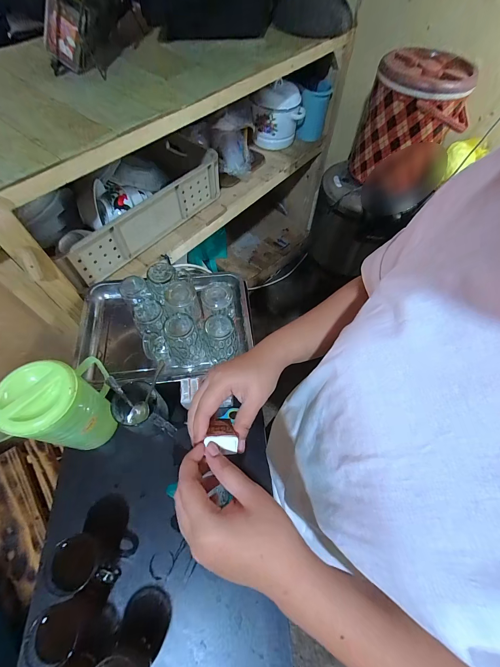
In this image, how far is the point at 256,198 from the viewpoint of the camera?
1071 mm

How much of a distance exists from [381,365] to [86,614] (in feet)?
1.895

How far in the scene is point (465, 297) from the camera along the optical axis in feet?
0.612

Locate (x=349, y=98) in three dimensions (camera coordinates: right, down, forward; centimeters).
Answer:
(41.1, -97.1, 116.5)

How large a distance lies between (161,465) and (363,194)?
3.381 feet

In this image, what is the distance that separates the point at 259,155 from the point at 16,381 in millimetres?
1072

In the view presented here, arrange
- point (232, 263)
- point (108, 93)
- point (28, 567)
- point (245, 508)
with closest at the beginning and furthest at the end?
point (245, 508) < point (28, 567) < point (108, 93) < point (232, 263)

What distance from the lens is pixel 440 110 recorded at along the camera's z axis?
0.819m

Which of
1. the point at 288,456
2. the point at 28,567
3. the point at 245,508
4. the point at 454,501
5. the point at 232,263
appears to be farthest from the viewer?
the point at 232,263

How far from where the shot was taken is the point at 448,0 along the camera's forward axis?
0.869 m

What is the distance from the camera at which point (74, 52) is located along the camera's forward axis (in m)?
0.634

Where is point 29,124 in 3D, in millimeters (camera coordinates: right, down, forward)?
(-442, -419, 566)

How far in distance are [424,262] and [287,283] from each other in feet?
4.210

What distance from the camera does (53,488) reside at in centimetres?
60.6

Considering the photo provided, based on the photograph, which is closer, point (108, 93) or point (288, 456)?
point (288, 456)

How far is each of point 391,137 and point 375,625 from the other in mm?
1138

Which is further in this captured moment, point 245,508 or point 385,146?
point 385,146

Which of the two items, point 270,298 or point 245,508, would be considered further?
point 270,298

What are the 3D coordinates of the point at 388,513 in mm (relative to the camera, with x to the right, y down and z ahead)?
(95, 123, 193)

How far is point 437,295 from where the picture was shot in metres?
0.203

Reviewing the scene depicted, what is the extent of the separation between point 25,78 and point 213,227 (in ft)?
1.819

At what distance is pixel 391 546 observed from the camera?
188 mm

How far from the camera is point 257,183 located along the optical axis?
1.056 m
